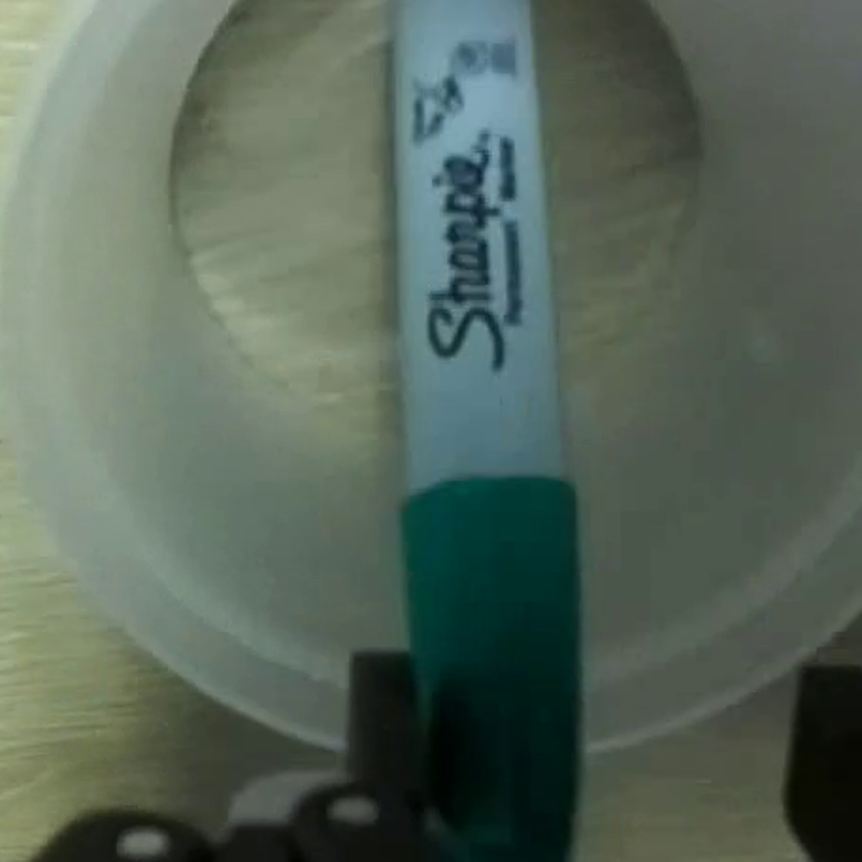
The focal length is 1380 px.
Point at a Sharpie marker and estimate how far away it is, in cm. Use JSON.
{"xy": [487, 412], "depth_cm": 17.6}
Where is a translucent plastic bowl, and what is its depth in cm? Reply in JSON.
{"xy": [793, 334], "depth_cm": 19.0}
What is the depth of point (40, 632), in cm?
25.2
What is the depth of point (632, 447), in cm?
22.2
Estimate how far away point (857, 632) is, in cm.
26.2
